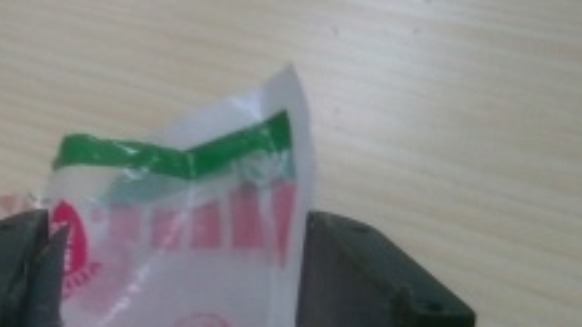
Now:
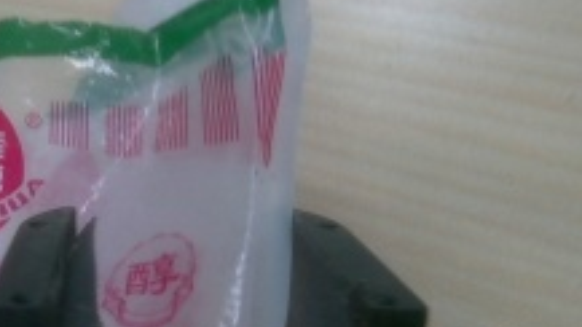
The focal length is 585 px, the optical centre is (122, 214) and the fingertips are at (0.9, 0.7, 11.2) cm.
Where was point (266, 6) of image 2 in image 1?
[281, 147]
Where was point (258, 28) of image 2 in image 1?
[275, 162]
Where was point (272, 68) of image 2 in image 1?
[286, 195]
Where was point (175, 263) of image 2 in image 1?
out of view
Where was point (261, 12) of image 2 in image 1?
[277, 150]
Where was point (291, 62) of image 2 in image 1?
[300, 193]
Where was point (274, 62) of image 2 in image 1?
[288, 191]
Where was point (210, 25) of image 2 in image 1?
[236, 156]
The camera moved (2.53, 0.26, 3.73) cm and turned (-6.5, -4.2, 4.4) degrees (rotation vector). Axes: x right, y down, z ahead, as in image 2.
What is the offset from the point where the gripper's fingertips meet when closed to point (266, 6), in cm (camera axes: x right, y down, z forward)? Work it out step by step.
In image 1: (281, 147)
Lens distortion: small
Without the rotation = (281, 147) rotated by (6.5, 4.2, -4.4) degrees = (323, 62)
Disparity in x = 323 - 266 = 57 px
Pixels from centre = 323 - 122 = 201 px
Depth = (focal length * move right - pixels from centre * move ahead) / disparity = (585 * 2.53 - 201 * 3.73) / 57 = (1480.05 - 749.73) / 57 = 730.32 / 57 = 12.8 cm
Right of the camera = (x - centre x) * depth / focal length = (266 - 122) * 12.8 / 585 = 3.2 cm
Down from the camera = (y - centre y) * depth / focal length = (6 - 214) * 12.8 / 585 = -4.6 cm
Offset = (right, down, depth) - fingertips = (3.2, -4.6, 12.8) - (0.9, 0.7, 11.2) = (2.3, -5.3, 1.6) cm
Between the fingers? no
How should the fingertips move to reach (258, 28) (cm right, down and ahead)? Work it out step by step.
In image 1: (275, 162)
Lens distortion: small
Without the rotation = (275, 162) rotated by (6.5, 4.2, -4.4) degrees = (318, 78)
Disparity in x = 318 - 258 = 60 px
Pixels from centre = 318 - 122 = 196 px
Depth = (focal length * move right - pixels from centre * move ahead) / disparity = (585 * 2.53 - 196 * 3.73) / 60 = (1480.05 - 731.08) / 60 = 748.97 / 60 = 12.5 cm
Right of the camera = (x - centre x) * depth / focal length = (258 - 122) * 12.5 / 585 = 2.9 cm
Down from the camera = (y - centre y) * depth / focal length = (28 - 214) * 12.5 / 585 = -4.0 cm
Offset = (right, down, depth) - fingertips = (2.9, -4.0, 12.5) - (0.9, 0.7, 11.2) = (2.0, -4.7, 1.3) cm
Between the fingers? no
